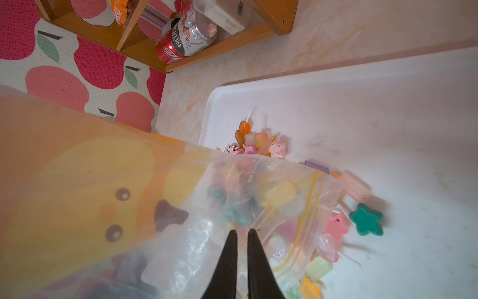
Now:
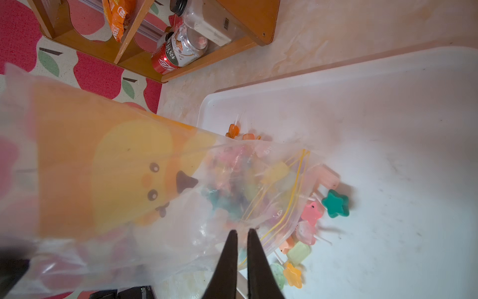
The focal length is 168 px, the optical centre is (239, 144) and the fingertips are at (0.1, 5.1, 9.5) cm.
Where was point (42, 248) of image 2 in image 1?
out of view
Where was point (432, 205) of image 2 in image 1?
out of view
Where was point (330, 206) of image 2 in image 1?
[360, 223]
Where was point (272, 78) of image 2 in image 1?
[291, 72]
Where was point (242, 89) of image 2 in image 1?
[255, 83]
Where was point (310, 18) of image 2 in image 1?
[339, 4]
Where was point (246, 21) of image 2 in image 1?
[265, 5]
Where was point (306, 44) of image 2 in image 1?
[333, 34]
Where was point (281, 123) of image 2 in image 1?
[301, 123]
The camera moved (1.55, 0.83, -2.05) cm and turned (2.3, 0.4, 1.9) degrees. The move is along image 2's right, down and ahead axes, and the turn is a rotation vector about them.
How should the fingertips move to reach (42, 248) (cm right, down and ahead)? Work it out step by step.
Same point in image 1: out of view, so can't triangulate
Depth by eye ≈ 6.0 cm
Right of the camera ≈ -7.0 cm
Down from the camera ≈ 3.5 cm
From the fingertips = (right, down, depth) − fingertips = (-7.0, 3.5, 6.0) − (0.1, 5.1, 9.5) = (-7.1, -1.6, -3.5) cm
Between the fingers? no
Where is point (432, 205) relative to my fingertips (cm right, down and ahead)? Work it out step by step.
Same point in image 1: out of view, so can't triangulate
Depth by eye ≈ 12.1 cm
Right of the camera ≈ 14.0 cm
Down from the camera ≈ 4.1 cm
From the fingertips = (right, down, depth) − fingertips = (14.0, 4.1, 12.1) − (0.1, 5.1, 9.5) = (13.9, -1.0, 2.6) cm
Between the fingers? no
